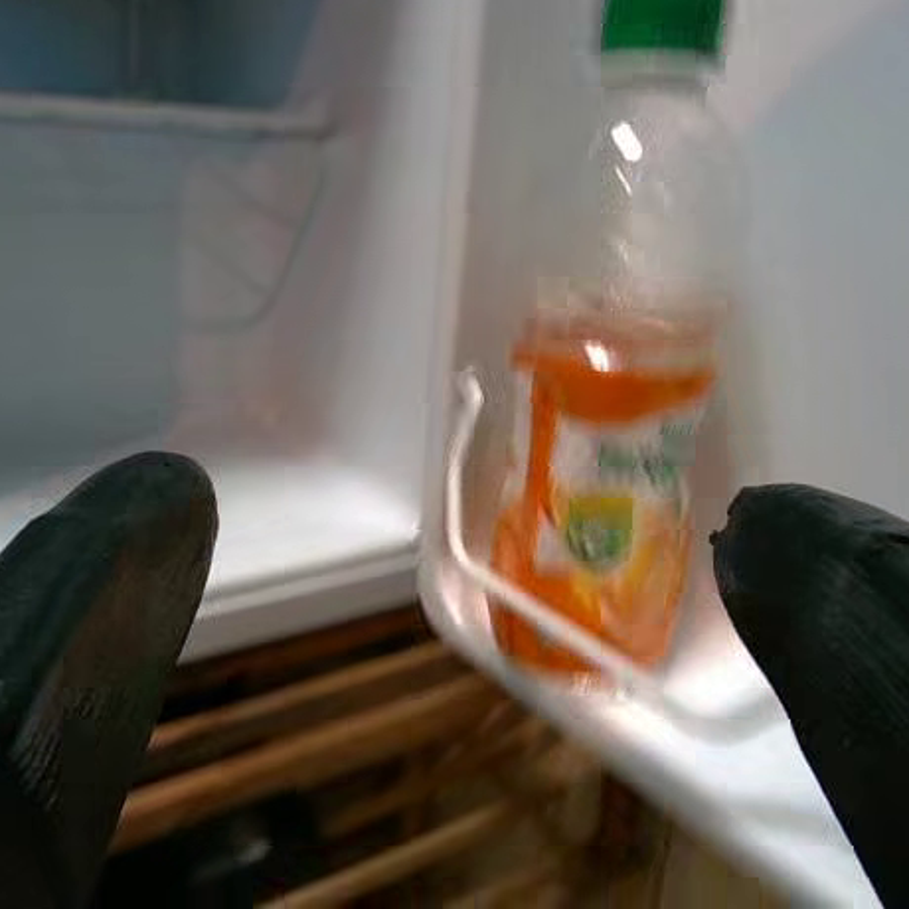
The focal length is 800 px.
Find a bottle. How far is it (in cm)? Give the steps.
Pixel: (615, 346)
Edges: (540, 294), (717, 324)
Size in the image = √((717 - 540)² + (324 - 294)²) = 180 px
Actual size ≈ 4.6 cm
Depth = focal length × actual size / size in the image = 800 × 4.6 / 180 = 20.4 cm
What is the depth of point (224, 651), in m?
0.339
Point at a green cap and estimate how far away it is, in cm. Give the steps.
Pixel: (655, 8)
Edges: (604, 7), (721, 14)
Size in the image = √((721 - 604)² + (14 - 7)²) = 117 px
Actual size ≈ 2.6 cm
Depth = focal length × actual size / size in the image = 800 × 2.6 / 117 = 17.8 cm
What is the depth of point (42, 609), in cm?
6.3
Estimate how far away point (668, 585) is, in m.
0.220
